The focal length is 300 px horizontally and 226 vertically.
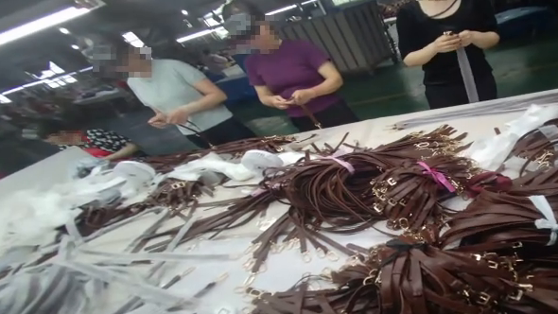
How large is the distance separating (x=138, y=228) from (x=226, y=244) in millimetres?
656

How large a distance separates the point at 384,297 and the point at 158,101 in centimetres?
220.6

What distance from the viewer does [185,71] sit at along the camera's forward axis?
238.5cm

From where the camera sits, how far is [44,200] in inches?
94.62

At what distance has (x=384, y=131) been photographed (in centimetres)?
158.0

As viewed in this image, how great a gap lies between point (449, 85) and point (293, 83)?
882 mm

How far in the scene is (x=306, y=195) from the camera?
3.575ft

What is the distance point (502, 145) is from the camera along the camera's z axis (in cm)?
89.6

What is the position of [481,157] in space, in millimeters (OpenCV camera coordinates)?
(695, -15, 920)

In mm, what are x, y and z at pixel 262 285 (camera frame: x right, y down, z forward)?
(-52, 499, 928)

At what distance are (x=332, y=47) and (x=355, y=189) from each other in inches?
250.40

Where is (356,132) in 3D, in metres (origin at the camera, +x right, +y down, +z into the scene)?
(0.413, -0.195, 1.716)

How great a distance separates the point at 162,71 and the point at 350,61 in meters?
4.707

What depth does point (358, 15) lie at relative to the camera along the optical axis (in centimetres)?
623.5

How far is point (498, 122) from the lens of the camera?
3.620ft

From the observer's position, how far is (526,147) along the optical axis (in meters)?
0.814

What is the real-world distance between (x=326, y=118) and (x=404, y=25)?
76.9cm

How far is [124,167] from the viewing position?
2.416 metres
